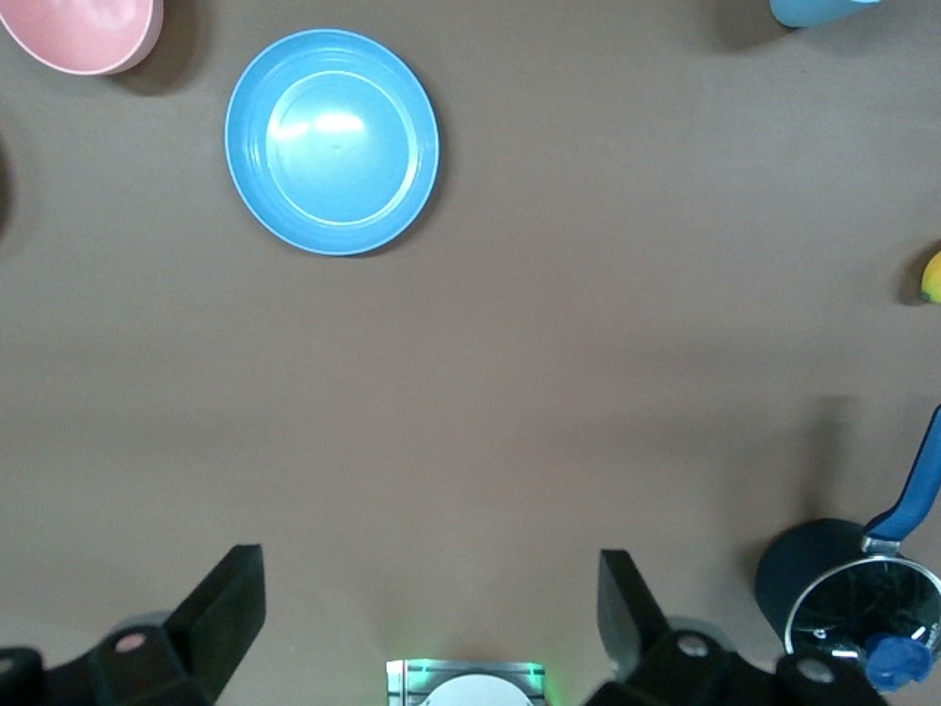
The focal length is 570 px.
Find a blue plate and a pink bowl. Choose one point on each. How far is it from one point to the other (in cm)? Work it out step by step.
Blue plate: at (331, 128), depth ≈ 54.0 cm
Pink bowl: at (83, 37), depth ≈ 51.8 cm
Gap in the image plane ≈ 23.6 cm
Depth gap = 54.0 - 51.8 = 2.2 cm
Straight-line distance = sqrt(gap in the image plane^2 + depth gap^2) = sqrt(23.6^2 + 2.2^2) = 23.7 cm
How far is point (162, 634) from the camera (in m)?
0.111
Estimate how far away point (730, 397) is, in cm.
61.1
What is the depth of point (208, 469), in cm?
63.8
